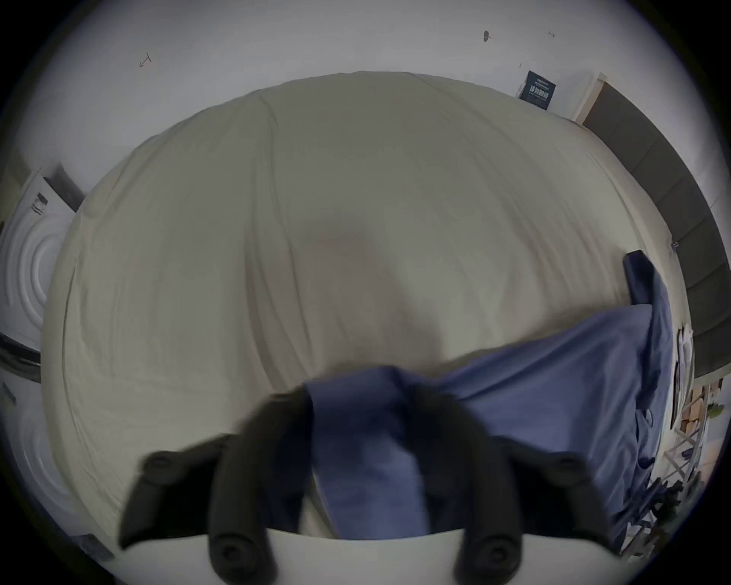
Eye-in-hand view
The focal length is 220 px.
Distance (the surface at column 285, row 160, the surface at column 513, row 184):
24 cm
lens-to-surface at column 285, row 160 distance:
18 cm
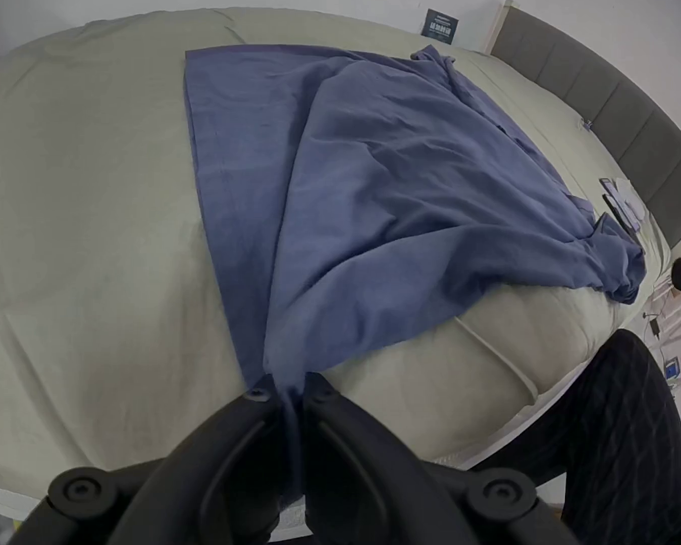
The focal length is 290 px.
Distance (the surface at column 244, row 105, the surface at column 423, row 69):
36 cm
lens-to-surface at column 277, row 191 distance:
19 cm
